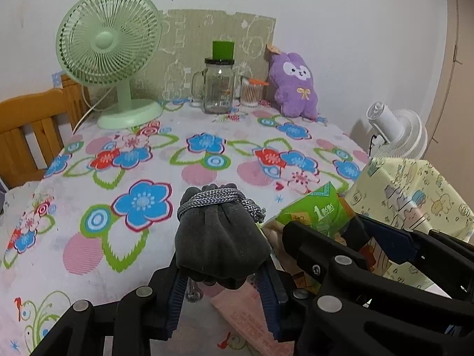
Q: Working leftmost-first in the camera view, which should be grasped before the other, the green fan or the purple plush?
A: the green fan
Q: If the green fan were packed so it is in the same image column as the purple plush, would that mean pushing it right?
A: yes
